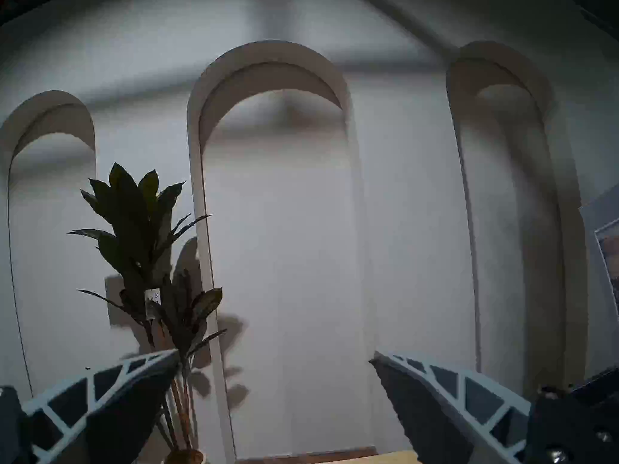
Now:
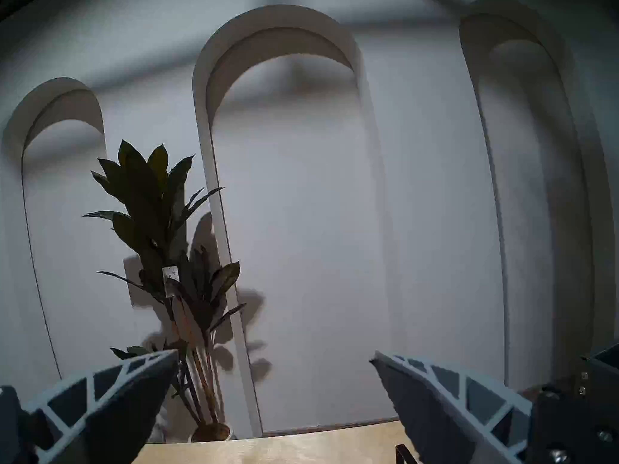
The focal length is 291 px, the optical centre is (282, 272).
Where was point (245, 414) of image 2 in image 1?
[219, 441]
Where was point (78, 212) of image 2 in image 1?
[63, 228]
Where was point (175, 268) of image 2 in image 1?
[157, 291]
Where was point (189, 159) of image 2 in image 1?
[179, 185]
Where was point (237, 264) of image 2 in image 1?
[220, 290]
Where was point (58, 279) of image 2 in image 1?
[36, 293]
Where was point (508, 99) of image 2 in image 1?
[488, 142]
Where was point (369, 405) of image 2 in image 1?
[344, 434]
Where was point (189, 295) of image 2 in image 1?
[170, 318]
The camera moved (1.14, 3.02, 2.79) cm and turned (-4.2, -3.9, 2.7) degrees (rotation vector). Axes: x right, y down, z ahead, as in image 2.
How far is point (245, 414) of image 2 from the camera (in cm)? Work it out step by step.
In image 1: (219, 441)
Lens distortion: too large to triangulate
Depth by eye ≈ 145.0 cm
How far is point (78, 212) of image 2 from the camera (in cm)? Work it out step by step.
In image 1: (63, 228)
Lens distortion: too large to triangulate
Depth by eye ≈ 158.4 cm
